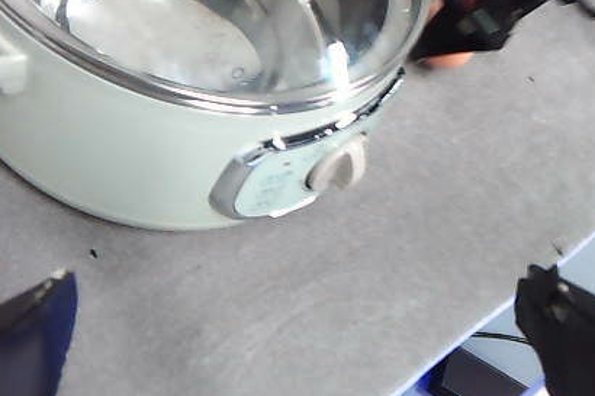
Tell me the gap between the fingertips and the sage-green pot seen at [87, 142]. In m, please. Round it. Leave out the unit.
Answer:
0.18
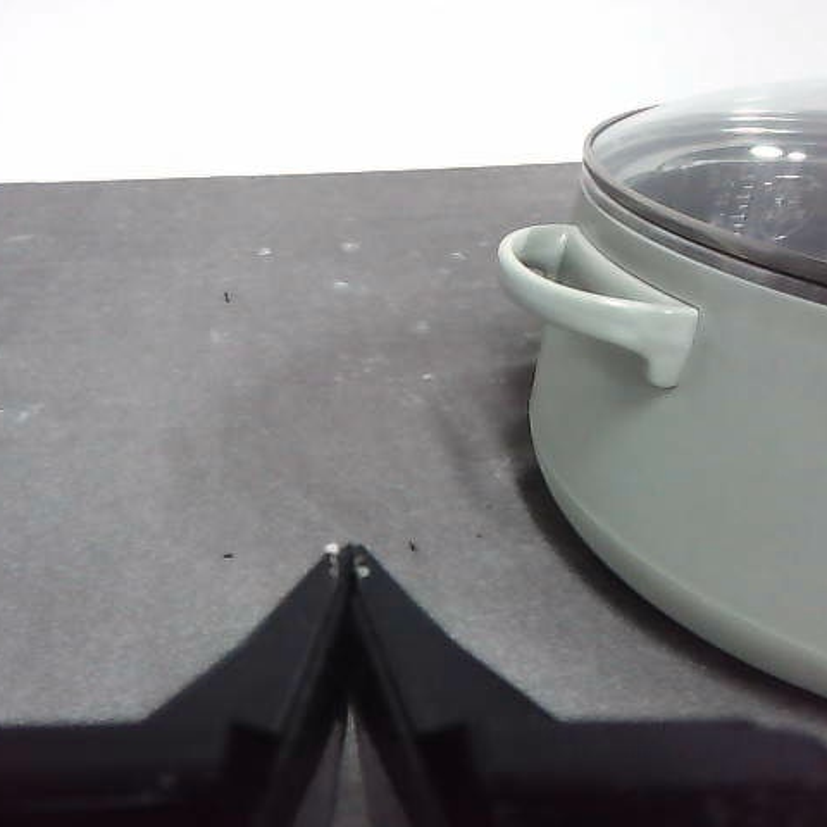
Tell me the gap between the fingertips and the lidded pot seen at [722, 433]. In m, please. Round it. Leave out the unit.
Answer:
0.13
